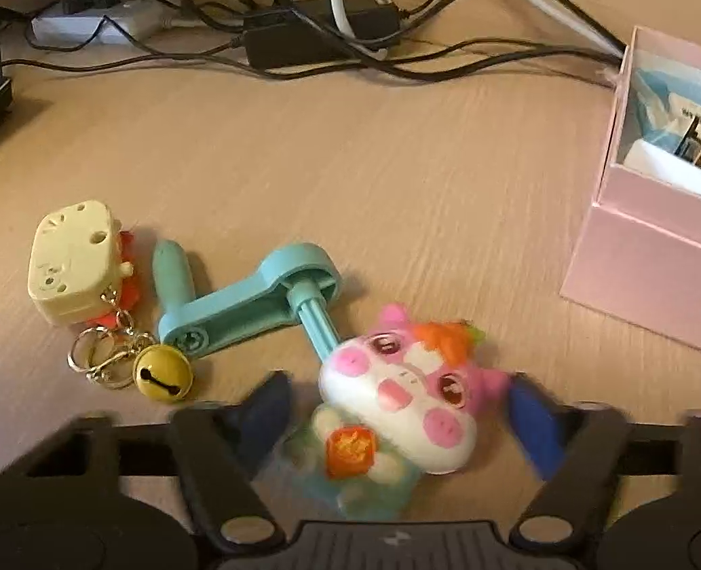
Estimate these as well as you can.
Query: What's the camera's distance to the point at [446, 371] (millimeters)? Just the number.
Result: 129
Query: How far back from the lens is the point at [531, 488] (millimeters)? Just the number.
Result: 148
Query: Camera-to-point at [690, 85] range (millimeters)? Just the number.
Result: 246
